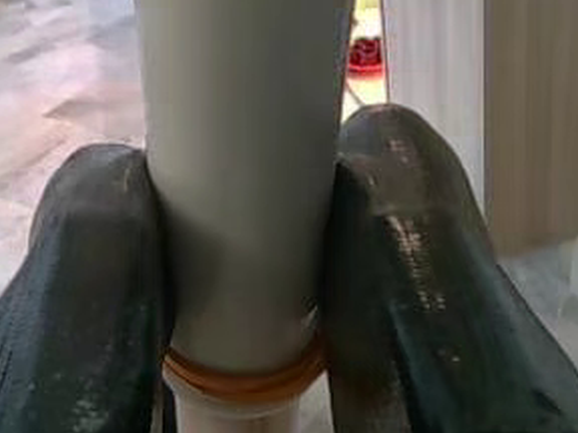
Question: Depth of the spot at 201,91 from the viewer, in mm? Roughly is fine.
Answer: The z-distance from the camera to the spot at 201,91 is 75 millimetres.

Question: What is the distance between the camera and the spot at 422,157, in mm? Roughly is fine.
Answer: Seen from the camera, the spot at 422,157 lies at a depth of 88 millimetres.

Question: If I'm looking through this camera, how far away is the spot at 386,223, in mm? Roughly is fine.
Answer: By my estimate, the spot at 386,223 is 78 millimetres from the camera.

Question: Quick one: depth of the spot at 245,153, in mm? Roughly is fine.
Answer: By my estimate, the spot at 245,153 is 79 millimetres from the camera.

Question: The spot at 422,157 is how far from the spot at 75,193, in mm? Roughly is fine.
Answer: Going straight from the spot at 75,193 to the spot at 422,157 covers 36 millimetres.

